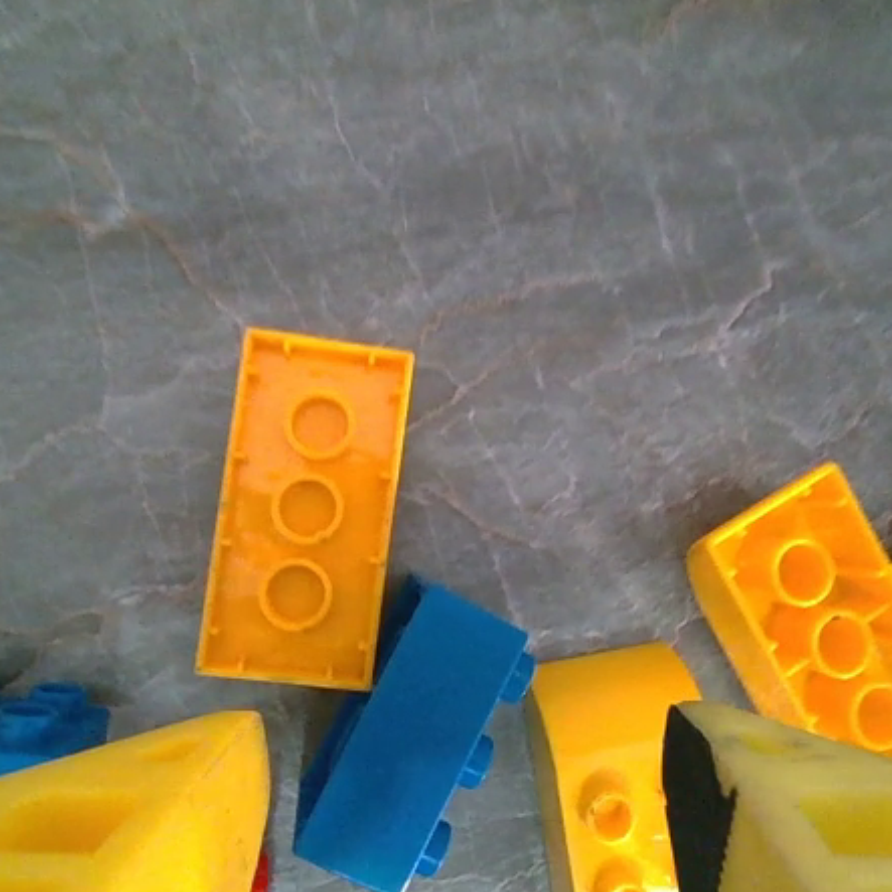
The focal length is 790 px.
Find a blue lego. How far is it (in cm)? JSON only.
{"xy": [405, 741], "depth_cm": 12.8}
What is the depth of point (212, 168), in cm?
16.1
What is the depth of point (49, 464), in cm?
15.2
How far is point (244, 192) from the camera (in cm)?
16.2
